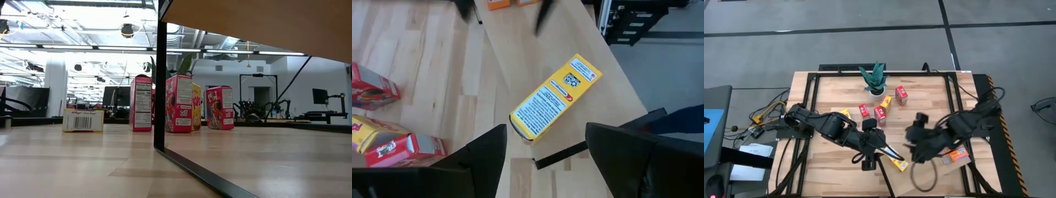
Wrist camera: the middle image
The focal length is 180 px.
the yellow box near (x=555, y=103) lateral displacement relative to the gripper: 20 millimetres to the right
approach-axis distance from the jaw tips to the yellow box near (x=555, y=103): 104 millimetres
